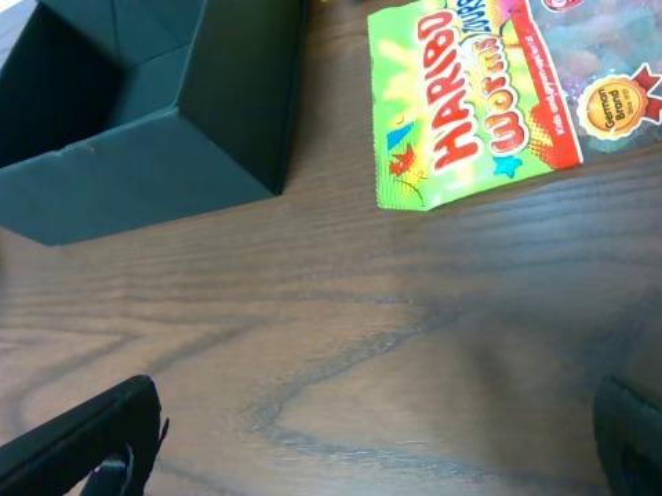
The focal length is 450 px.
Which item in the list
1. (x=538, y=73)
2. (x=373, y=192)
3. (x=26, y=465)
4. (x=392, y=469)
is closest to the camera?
(x=26, y=465)

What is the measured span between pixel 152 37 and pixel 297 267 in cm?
25.9

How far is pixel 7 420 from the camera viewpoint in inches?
11.58

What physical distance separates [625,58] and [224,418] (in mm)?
241

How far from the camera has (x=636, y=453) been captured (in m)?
0.077

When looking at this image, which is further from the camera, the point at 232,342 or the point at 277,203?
the point at 277,203

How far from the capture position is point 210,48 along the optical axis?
0.742ft

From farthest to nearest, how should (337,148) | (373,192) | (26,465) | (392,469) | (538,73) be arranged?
(337,148) > (373,192) > (538,73) > (392,469) > (26,465)

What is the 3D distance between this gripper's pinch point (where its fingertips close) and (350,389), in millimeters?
101

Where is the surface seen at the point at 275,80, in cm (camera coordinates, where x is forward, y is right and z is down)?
(27.6, -3.3, -10.2)

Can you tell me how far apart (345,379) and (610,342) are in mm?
106

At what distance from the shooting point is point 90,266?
32.2 centimetres

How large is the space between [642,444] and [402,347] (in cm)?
11.7

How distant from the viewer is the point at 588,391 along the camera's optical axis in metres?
0.149

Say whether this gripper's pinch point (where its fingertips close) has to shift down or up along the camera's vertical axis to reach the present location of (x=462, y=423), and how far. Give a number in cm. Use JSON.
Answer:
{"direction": "down", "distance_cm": 3.2}

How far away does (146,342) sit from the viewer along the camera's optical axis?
0.264m

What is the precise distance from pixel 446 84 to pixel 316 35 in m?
0.134

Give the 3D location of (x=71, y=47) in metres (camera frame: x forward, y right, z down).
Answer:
(0.375, -0.208, -0.161)

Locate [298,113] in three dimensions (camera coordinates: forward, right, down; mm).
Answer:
(286, -20, -85)

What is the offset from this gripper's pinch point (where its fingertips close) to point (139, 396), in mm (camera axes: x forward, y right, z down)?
(-3, -46, -5)

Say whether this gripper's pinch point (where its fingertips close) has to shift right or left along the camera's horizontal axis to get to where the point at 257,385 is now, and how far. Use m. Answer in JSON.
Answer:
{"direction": "left", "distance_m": 0.043}

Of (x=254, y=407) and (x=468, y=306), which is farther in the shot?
(x=254, y=407)

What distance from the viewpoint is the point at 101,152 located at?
22.2cm

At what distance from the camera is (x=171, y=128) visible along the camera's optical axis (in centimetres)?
20.9

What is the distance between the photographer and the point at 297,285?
0.753ft

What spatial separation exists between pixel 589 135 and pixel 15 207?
0.314m

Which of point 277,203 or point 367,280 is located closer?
point 367,280
